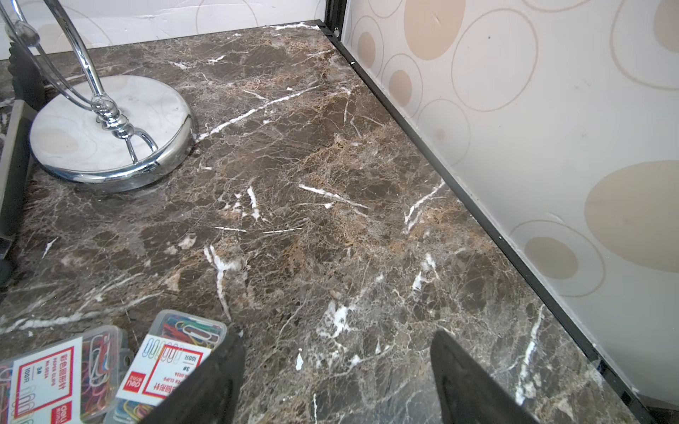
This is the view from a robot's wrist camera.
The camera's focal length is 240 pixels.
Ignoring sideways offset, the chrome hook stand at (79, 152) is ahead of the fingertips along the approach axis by 164 millimeters.
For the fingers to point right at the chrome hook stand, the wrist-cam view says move up.
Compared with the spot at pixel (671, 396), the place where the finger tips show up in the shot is higher.
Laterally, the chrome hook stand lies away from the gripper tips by 253 millimeters left.
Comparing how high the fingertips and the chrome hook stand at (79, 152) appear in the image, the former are lower.
